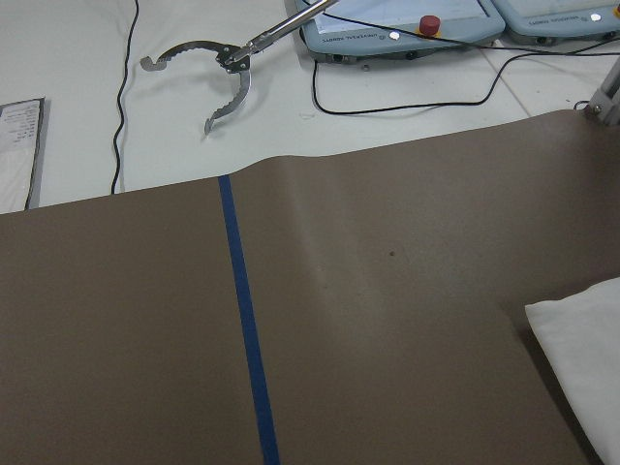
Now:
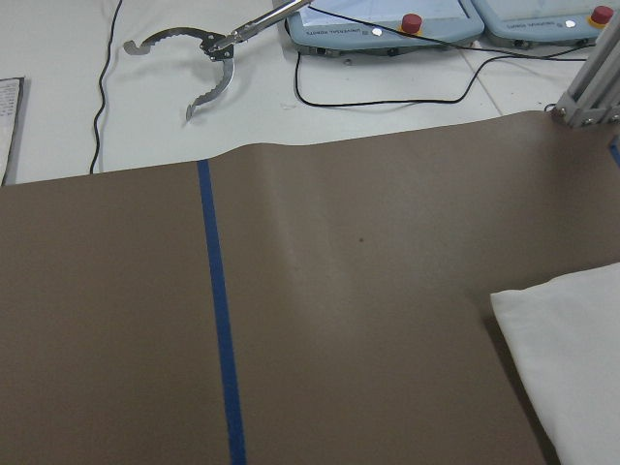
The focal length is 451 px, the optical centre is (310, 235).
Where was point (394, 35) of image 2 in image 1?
[412, 38]
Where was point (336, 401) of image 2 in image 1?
[372, 426]
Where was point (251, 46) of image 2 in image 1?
[267, 57]
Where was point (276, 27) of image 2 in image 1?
[291, 36]
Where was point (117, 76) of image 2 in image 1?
[135, 92]
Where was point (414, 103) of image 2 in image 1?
[436, 106]
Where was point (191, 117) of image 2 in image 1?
[209, 131]
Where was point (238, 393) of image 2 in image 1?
[270, 419]
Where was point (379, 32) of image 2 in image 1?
[396, 36]
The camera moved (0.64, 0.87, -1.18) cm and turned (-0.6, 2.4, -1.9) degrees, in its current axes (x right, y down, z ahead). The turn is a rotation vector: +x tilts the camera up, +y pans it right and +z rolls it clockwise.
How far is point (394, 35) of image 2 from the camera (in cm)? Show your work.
Same point in image 1: (412, 38)
Lens distortion: small
Without the rotation = (412, 38) rotated by (0.6, -2.4, 1.9) degrees = (399, 37)
Disparity in x = 399 - 394 = 5 px, too small to triangulate
Estimated depth: about 65.8 cm
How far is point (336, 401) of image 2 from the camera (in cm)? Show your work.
Same point in image 1: (372, 426)
Lens distortion: small
Without the rotation = (372, 426) rotated by (0.6, -2.4, 1.9) degrees = (346, 421)
Disparity in y = 421 - 401 = 20 px
Pixels from centre = 421 - 235 = 186 px
Depth = (focal length * move down - pixels from centre * move ahead) / disparity = (451 * 0.87 - 186 * (-1.18)) / 20 = (392.37 - (-219.48)) / 20 = 611.85 / 20 = 30.6 cm
